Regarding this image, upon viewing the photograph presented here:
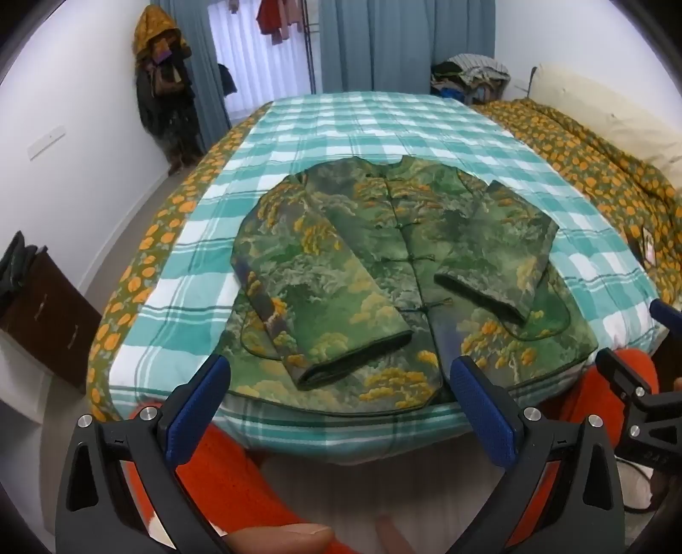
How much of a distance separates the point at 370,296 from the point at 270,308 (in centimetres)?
12.5

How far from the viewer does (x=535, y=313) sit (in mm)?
302

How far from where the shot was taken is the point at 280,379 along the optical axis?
0.271 meters

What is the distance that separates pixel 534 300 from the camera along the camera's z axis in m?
0.318

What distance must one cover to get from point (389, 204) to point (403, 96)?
1365 millimetres

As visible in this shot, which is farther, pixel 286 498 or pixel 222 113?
pixel 222 113

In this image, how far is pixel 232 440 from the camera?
0.895ft

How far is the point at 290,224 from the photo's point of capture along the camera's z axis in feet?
1.418

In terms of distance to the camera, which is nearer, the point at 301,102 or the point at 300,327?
the point at 300,327

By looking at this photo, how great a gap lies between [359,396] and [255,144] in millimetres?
945

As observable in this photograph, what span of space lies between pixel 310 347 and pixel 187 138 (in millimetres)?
2632

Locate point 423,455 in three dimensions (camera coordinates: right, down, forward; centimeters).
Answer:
(24.3, 49.5, 61.3)

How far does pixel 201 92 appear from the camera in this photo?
69.18 inches

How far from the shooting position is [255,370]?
275 mm

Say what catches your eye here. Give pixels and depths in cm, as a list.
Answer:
- jacket (384, 264): 39.4 cm
- bed (384, 124): 94.8 cm

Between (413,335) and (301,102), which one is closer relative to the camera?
(413,335)

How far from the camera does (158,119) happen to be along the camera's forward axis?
154.6cm

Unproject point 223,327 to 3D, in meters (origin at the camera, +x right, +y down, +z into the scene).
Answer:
(-0.175, 0.066, 0.373)
